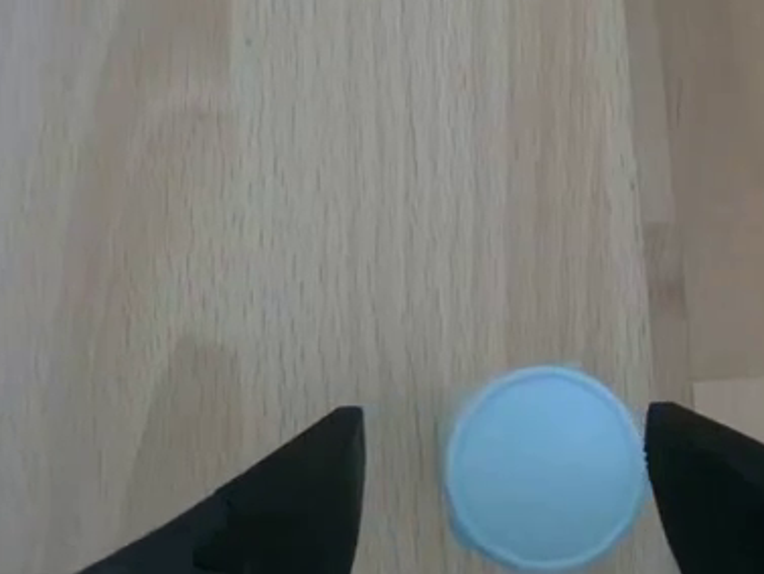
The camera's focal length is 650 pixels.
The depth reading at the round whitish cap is 0.083 meters.
